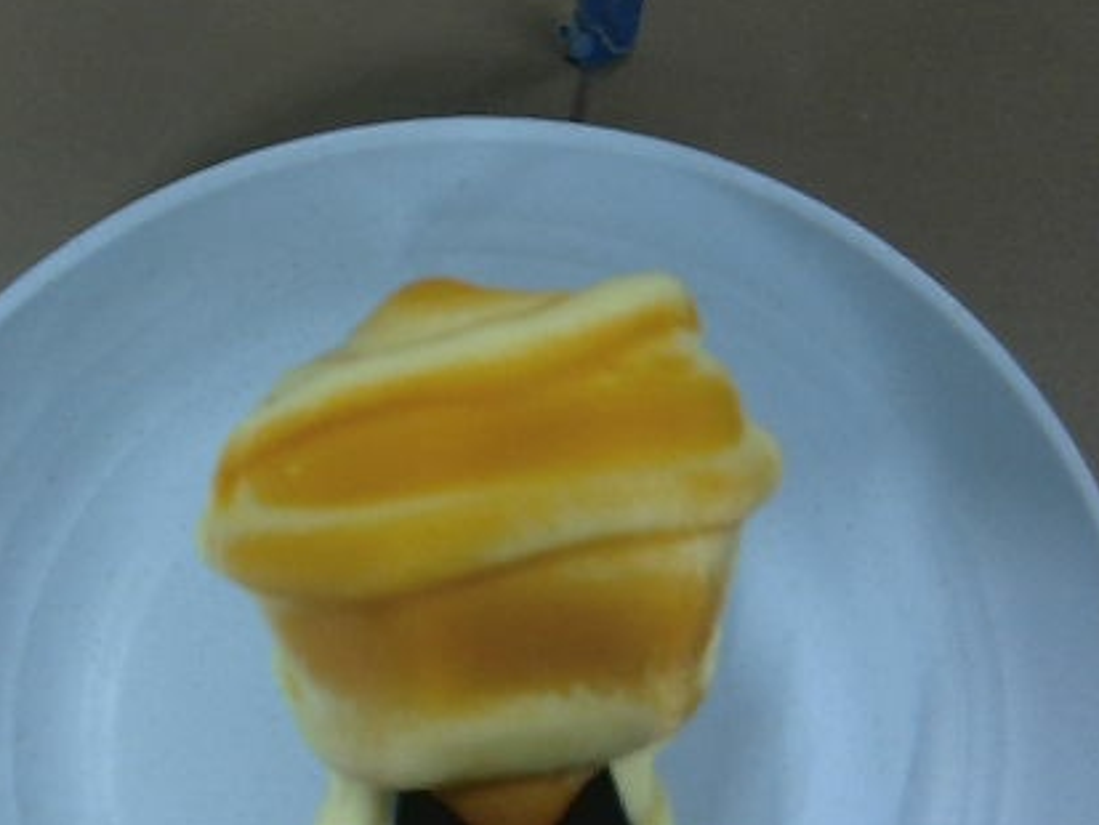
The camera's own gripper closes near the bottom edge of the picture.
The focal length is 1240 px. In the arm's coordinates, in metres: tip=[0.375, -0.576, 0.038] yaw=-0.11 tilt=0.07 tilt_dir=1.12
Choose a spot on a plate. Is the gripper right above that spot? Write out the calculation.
Plate: at (1, 589)
Going straight down, the gripper lands at: (495, 794)
Error right in the image: about -0.073 m
Error up in the image: about 0.021 m
Image right, in the arm's axes = (cos(yaw), sin(yaw)) = (cos(-0.11), sin(-0.11)) = (0.994, -0.110)
Image up, in the arm's axes = (-sin(yaw), cos(yaw)) = (0.110, 0.994)
Move = error right * image right + error up * image up = -0.073 * (0.994, -0.110) + 0.021 * (0.110, 0.994) = (-0.070, 0.029) m
Goal = tip + move = (0.375, -0.576) + (-0.070, 0.029) = (0.305, -0.547) m
Length of the move = sqrt((-0.070)^2 + 0.029^2) = 0.076 m
Lined up (within 0.02 m)? 0.076 >= 0.02, so no
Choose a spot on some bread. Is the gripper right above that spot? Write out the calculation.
Bread: at (493, 509)
Going straight down, the gripper lands at: (495, 794)
Error right in the image: about -0.004 m
Error up in the image: about 0.044 m
Image right, in the arm's axes = (cos(yaw), sin(yaw)) = (cos(-0.11), sin(-0.11)) = (0.994, -0.110)
Image up, in the arm's axes = (-sin(yaw), cos(yaw)) = (0.110, 0.994)
Move = error right * image right + error up * image up = -0.004 * (0.994, -0.110) + 0.044 * (0.110, 0.994) = (0.001, 0.044) m
Goal = tip + move = (0.375, -0.576) + (0.001, 0.044) = (0.376, -0.532) m
Length of the move = sqrt(0.001^2 + 0.044^2) = 0.044 m
Lined up (within 0.02 m)? 0.044 >= 0.02, so no
